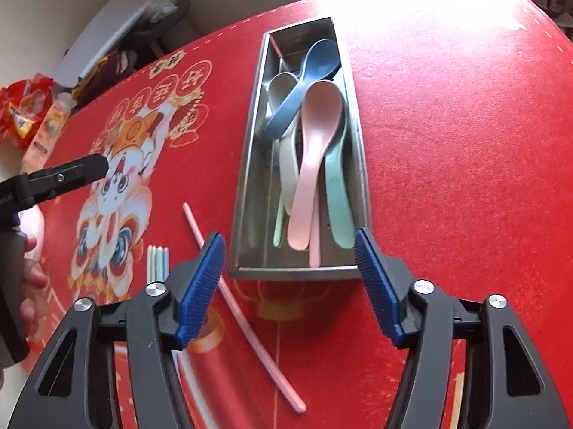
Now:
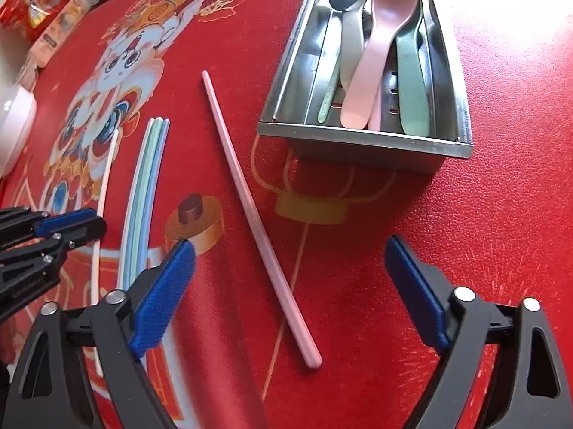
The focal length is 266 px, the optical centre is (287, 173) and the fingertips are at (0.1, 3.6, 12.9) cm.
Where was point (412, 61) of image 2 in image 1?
[337, 184]
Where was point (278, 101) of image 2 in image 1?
[237, 247]
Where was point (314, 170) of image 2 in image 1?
[277, 286]
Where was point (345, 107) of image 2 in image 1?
[290, 235]
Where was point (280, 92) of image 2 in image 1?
[237, 237]
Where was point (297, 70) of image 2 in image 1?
[249, 208]
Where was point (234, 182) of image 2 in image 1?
[224, 298]
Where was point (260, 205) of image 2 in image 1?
[245, 312]
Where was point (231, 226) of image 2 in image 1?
[229, 328]
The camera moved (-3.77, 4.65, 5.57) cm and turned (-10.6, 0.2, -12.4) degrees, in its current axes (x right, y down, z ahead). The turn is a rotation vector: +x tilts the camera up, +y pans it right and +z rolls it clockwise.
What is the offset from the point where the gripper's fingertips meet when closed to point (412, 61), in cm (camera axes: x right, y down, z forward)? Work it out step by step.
Same point in image 1: (337, 184)
Lens distortion: too large to triangulate
Estimated depth: about 13.6 cm
Right of the camera: about 7.5 cm
Down from the camera: about -6.7 cm
From the fingertips = (right, down, depth) - fingertips = (7.5, -6.7, 13.6) - (0.1, 3.6, 12.9) = (7.4, -10.3, 0.7) cm
Between the fingers? no
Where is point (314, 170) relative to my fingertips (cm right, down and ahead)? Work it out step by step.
Same point in image 1: (277, 286)
Lens distortion: too large to triangulate
Estimated depth: about 15.0 cm
Right of the camera = (x - centre x) * depth / focal length = (314 - 287) * 15.0 / 266 = 1.5 cm
Down from the camera = (y - centre y) * depth / focal length = (170 - 173) * 15.0 / 266 = -0.2 cm
From the fingertips = (right, down, depth) - fingertips = (1.5, -0.2, 15.0) - (0.1, 3.6, 12.9) = (1.4, -3.8, 2.1) cm
Between the fingers? no
